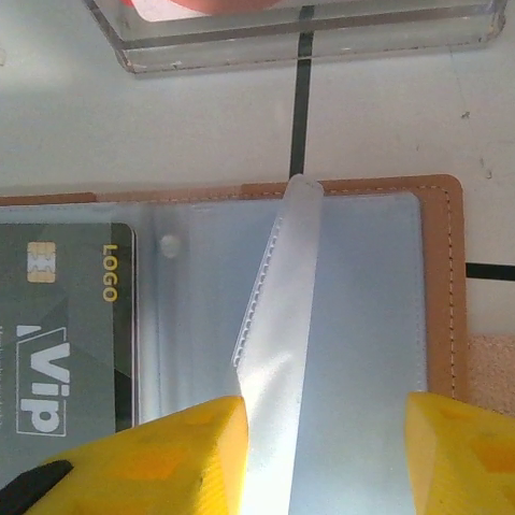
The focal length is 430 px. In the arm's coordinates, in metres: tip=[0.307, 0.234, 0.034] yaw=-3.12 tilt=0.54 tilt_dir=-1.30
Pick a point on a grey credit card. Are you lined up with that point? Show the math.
Grey credit card: at (51, 284)
Going straight down, the gripper lands at: (334, 395)
Error right in the picture ~ -0.078 m
Error up in the picture ~ 0.031 m
Picture right, in the arm's axes = (cos(yaw), sin(yaw)) = (cos(-3.12), sin(-3.12)) = (-1.000, -0.022)
Picture up, in the arm's axes = (-sin(yaw), cos(yaw)) = (0.022, -1.000)
Move = error right * picture right + error up * picture up = -0.078 * (-1.000, -0.022) + 0.031 * (0.022, -1.000) = (0.079, -0.029) m
Goal = tip + move = (0.307, 0.234) + (0.079, -0.029) = (0.386, 0.205) m
Length of the move = sqrt(0.079**2 + (-0.029)**2) = 0.084 m
Lined up (within 0.02 m)? 0.084 >= 0.02, so no
